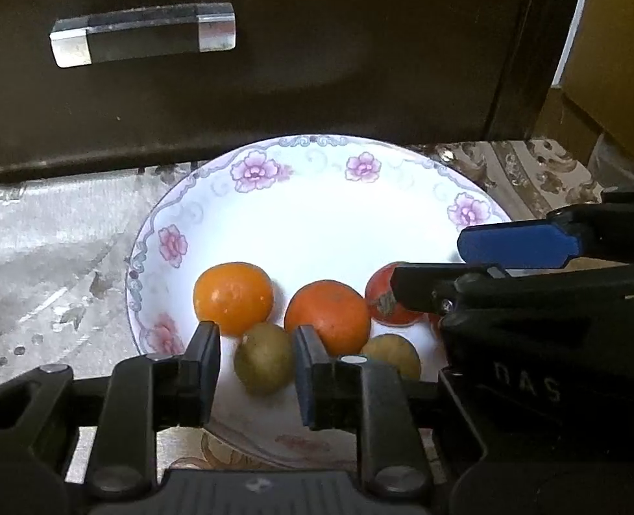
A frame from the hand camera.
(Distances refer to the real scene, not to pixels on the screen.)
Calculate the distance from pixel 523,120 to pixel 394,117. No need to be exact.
11 centimetres
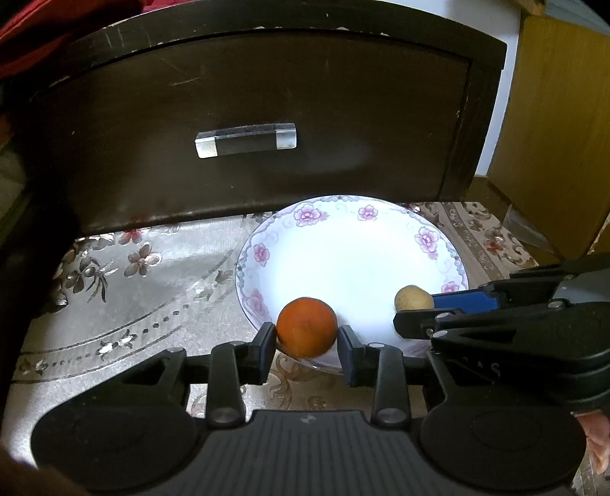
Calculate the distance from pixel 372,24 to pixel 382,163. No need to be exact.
15 centimetres
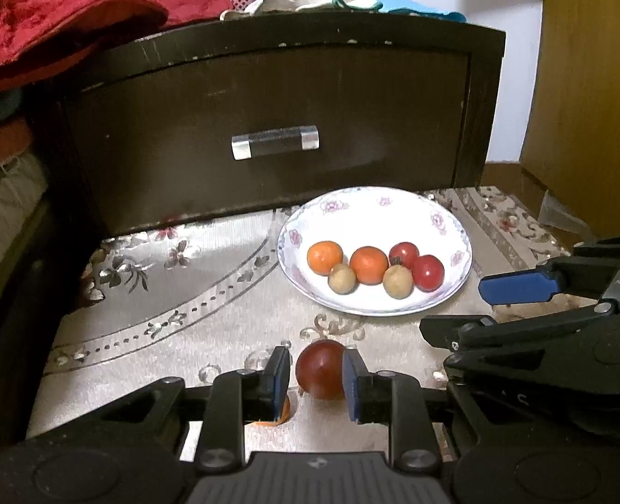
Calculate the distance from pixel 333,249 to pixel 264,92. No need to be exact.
17 centimetres
